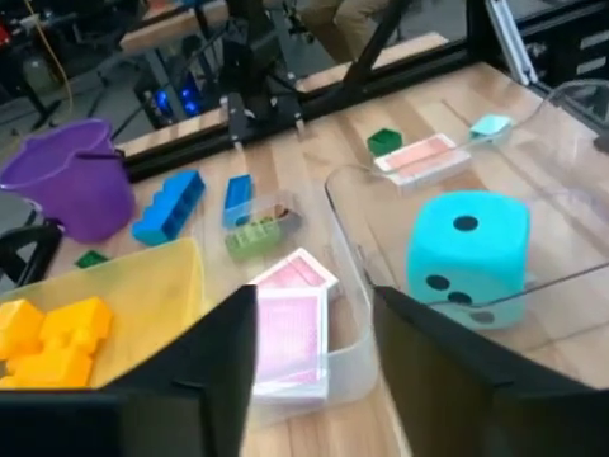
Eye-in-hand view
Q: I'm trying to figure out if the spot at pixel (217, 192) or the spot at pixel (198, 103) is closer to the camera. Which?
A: the spot at pixel (217, 192)
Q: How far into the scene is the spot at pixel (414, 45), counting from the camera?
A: approximately 78.5 cm
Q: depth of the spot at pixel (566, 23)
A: approximately 65.5 cm
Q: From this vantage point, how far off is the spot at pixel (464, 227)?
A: approximately 30.9 cm
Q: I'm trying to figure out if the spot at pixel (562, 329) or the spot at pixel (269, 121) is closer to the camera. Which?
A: the spot at pixel (562, 329)
